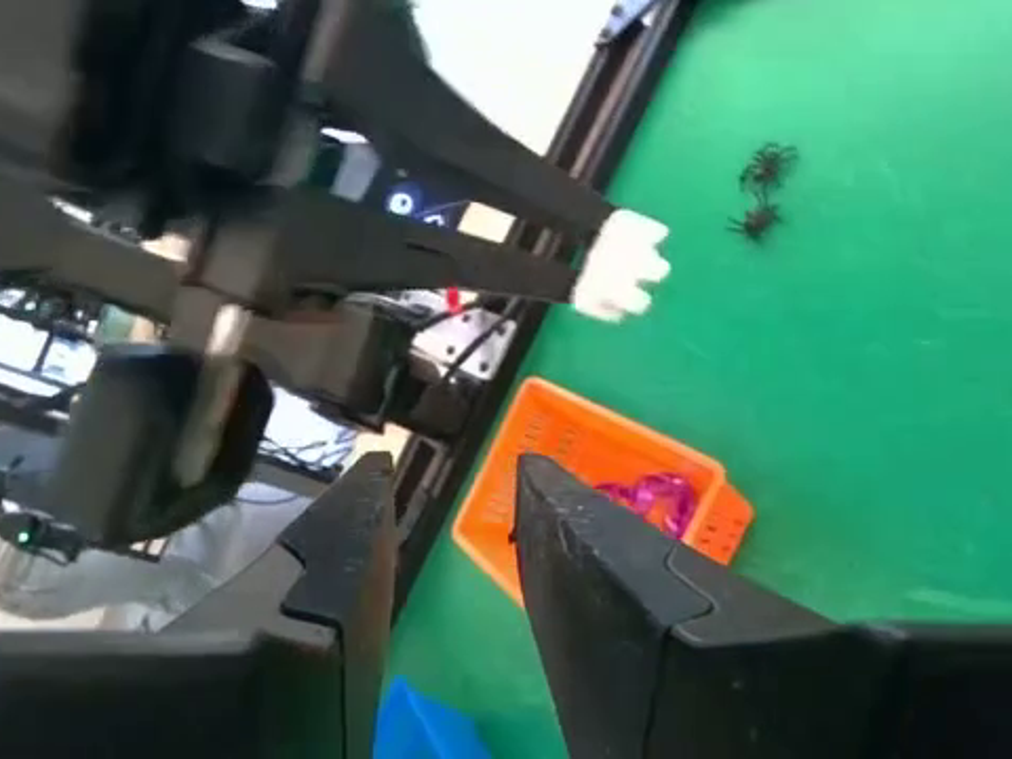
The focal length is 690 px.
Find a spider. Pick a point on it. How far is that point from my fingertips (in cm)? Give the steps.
Where the fingertips would meet: pixel (470, 494), depth: about 10.9 cm
Spider: pixel (774, 157), depth: about 40.5 cm
Ahead = object depth - fingertip depth = 40.5 - 10.9 = 29.6 cm
Right of the fingertips: about 20.9 cm
Down from the fingertips: about -14.8 cm
Total distance = sqrt(ahead^2 + right^2 + down^2) = sqrt(29.6^2 + 20.9^2 + (-14.8)^2) = 39.1 cm
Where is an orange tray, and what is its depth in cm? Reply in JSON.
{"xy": [563, 429], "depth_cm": 43.7}
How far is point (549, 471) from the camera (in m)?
0.098
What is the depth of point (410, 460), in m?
0.579
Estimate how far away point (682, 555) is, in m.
0.072
